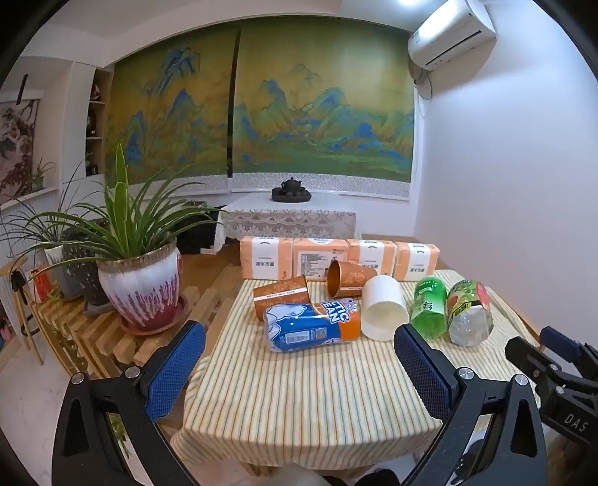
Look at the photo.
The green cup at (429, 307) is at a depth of 12.3 inches.
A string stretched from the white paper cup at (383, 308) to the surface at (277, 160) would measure 65.3 inches.
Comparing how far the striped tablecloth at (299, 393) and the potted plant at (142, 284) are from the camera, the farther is the potted plant.
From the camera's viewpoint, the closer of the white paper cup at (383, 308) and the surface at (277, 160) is the white paper cup at (383, 308).
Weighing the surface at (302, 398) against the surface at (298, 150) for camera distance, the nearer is the surface at (302, 398).
